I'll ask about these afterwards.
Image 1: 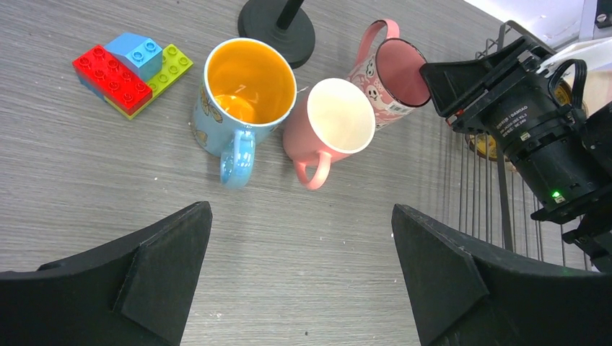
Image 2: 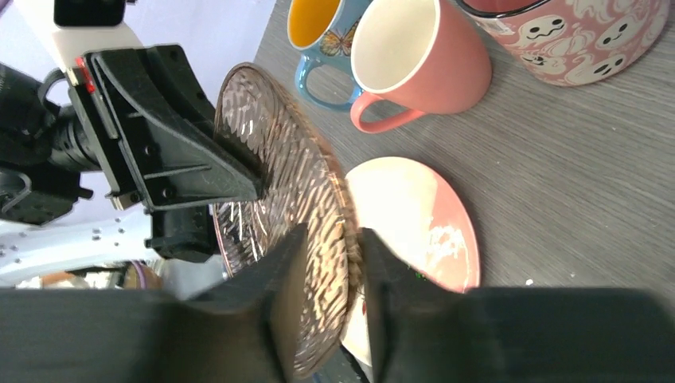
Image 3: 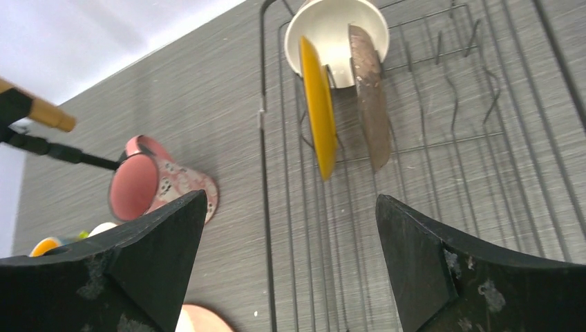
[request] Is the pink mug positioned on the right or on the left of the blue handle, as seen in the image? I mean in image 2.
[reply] right
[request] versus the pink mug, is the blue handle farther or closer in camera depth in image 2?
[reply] farther
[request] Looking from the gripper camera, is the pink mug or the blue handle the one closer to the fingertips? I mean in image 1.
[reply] the blue handle
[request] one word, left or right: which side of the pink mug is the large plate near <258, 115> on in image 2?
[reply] left
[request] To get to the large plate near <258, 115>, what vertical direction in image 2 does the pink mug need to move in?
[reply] down
